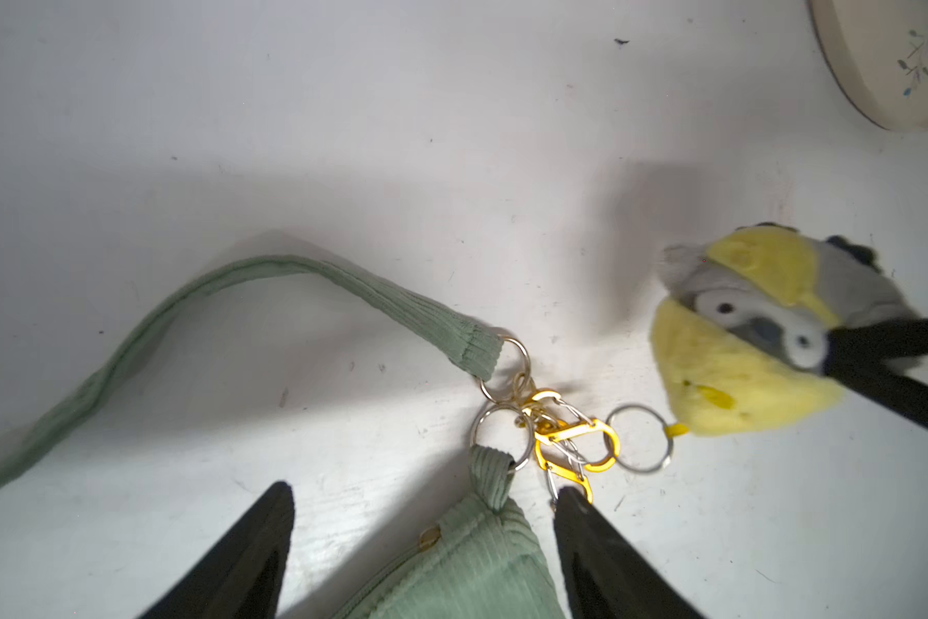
> Q: lateral offset of the strap at (465, 340) from the end effector's fingertips. I need it in metres. No need to be exact. Leave out the unit. Count right as positive.
+0.02
> Determine if the end effector, advanced 0.03 m along its pointing direction, would still be short of the strap at (465, 340). True or false?
true
